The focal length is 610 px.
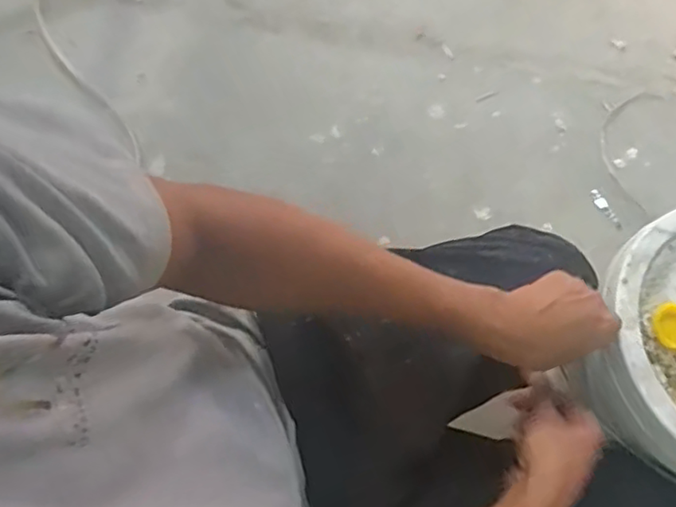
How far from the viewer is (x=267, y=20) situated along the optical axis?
125.3 cm

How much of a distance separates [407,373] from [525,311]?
0.405 feet

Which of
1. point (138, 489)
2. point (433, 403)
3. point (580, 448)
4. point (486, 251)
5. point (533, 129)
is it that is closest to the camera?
point (138, 489)

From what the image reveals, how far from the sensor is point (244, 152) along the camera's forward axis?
1112 mm

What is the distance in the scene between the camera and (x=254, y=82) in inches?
46.98

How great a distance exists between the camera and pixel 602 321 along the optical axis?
502 millimetres

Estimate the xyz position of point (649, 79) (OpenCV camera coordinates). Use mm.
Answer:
(595, -332, 1112)

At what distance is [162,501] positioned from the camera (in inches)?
13.15

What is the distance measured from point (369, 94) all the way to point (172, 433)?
898 mm

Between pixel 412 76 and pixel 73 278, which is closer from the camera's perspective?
pixel 73 278

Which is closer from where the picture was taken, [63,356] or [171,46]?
[63,356]

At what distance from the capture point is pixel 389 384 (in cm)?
55.7

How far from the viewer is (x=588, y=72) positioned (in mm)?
1139

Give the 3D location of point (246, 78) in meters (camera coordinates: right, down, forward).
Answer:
(-0.175, -0.339, 1.197)

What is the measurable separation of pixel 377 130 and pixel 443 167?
15.1 centimetres

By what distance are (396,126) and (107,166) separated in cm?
81.0

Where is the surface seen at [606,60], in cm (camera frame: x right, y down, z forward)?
(52.8, -37.9, 115.1)

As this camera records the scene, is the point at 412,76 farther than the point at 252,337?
Yes

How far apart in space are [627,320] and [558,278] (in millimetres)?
91

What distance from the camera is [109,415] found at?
311 millimetres

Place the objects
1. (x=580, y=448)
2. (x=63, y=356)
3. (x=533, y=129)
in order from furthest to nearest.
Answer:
1. (x=533, y=129)
2. (x=580, y=448)
3. (x=63, y=356)

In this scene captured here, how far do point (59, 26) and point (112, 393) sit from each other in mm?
1171

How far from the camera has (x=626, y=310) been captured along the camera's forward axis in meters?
0.568
